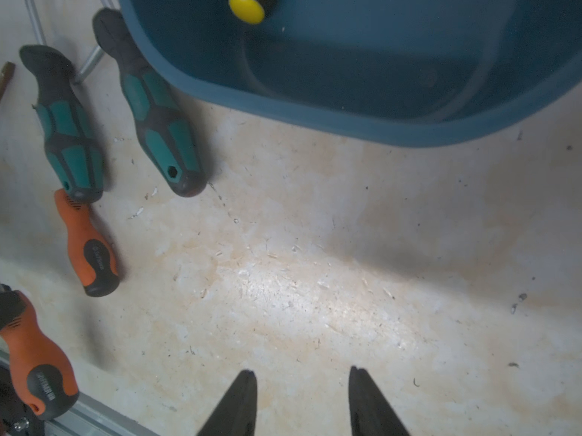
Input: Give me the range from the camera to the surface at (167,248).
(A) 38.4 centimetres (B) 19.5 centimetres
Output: B
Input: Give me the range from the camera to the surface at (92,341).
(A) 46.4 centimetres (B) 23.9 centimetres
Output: B
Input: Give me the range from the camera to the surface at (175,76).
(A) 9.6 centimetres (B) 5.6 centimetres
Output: A
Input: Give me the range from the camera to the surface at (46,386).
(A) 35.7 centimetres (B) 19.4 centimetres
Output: B
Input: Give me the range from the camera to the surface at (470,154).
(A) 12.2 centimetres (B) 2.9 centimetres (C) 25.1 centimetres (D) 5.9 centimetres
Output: A
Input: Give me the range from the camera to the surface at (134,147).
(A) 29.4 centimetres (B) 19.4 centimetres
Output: B
